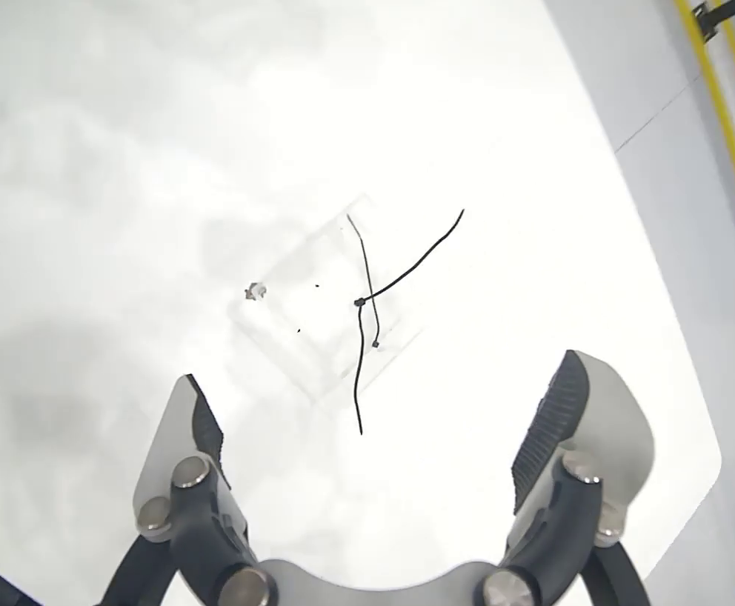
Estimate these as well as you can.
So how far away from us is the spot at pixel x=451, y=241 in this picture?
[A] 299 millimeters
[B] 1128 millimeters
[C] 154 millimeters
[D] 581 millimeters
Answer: [A] 299 millimeters
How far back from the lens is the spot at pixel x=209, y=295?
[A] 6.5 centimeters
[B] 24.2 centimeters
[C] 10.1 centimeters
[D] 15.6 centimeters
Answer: [B] 24.2 centimeters
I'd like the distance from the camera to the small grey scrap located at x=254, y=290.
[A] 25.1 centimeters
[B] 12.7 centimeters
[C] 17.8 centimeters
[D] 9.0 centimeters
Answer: [A] 25.1 centimeters
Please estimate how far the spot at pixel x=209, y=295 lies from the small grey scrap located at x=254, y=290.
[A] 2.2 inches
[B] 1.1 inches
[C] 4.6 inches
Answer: [B] 1.1 inches
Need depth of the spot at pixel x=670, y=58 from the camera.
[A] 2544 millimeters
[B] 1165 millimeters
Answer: [B] 1165 millimeters
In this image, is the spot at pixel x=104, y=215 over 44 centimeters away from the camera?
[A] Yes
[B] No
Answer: [B] No
